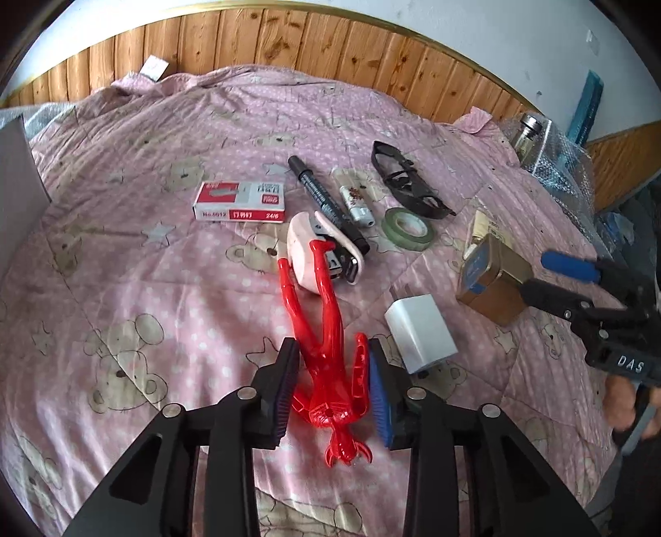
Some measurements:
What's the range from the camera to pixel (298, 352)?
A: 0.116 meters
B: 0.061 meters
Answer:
A: 0.116 meters
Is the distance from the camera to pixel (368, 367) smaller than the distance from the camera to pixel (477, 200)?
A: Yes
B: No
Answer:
A: Yes
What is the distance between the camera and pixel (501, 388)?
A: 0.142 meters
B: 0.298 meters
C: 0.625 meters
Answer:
A: 0.142 meters
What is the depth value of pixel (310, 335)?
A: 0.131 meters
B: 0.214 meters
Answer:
A: 0.131 meters
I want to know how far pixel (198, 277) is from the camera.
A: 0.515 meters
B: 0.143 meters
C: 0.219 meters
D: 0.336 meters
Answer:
B: 0.143 meters
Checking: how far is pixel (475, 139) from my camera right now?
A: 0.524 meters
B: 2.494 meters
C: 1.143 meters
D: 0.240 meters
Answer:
A: 0.524 meters
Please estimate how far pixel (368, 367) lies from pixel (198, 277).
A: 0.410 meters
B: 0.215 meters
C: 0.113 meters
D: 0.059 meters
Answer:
C: 0.113 meters
